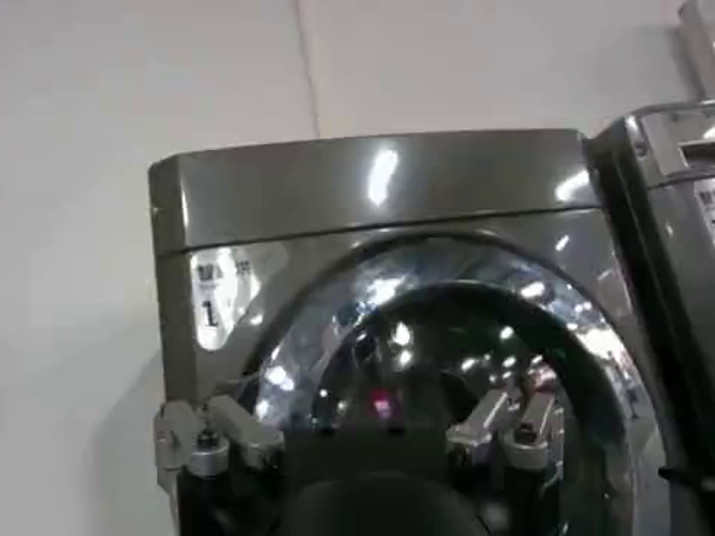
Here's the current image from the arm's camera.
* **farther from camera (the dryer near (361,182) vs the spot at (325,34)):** the spot at (325,34)
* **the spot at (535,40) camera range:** 71.5 inches
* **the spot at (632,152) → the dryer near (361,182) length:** 18.0 inches
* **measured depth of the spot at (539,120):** 66.8 inches
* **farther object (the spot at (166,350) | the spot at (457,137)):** the spot at (457,137)
